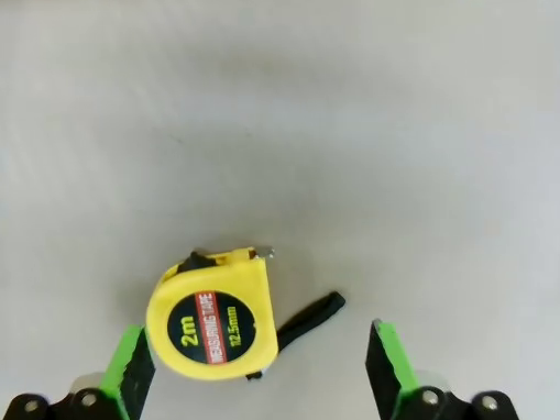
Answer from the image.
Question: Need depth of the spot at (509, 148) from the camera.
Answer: Approx. 18.4 centimetres.

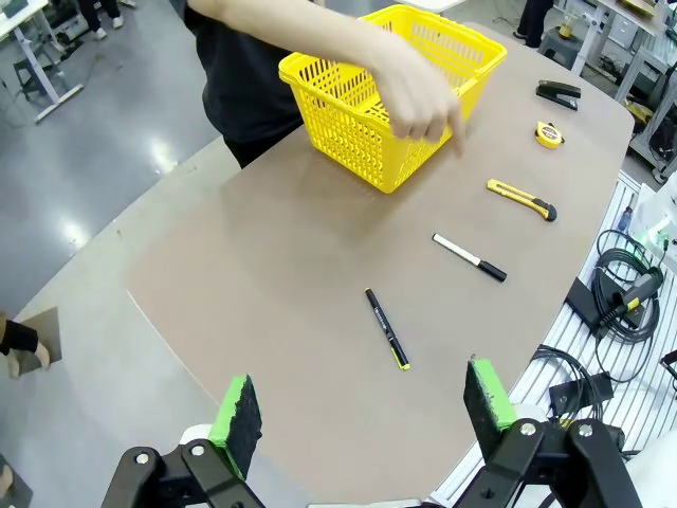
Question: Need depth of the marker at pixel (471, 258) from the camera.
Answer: Approx. 59.4 centimetres.

